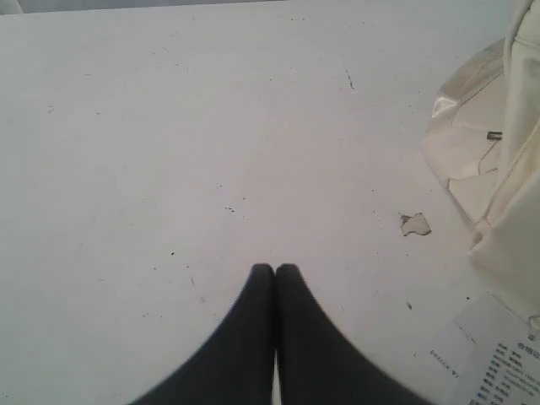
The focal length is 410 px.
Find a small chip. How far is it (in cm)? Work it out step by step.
Pixel: (413, 223)
Endpoints: (400, 224), (429, 224)
Size in pixels = 429 - 400 = 29 px
True size: about 2.0 cm
Distance from the camera = focal length * true size / size in pixels = 410 * 2.0 / 29 = 28.3 cm
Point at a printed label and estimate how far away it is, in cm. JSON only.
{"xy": [498, 359], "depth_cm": 22.8}
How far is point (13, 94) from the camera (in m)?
0.460
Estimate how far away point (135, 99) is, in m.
0.447
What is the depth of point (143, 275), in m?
0.282
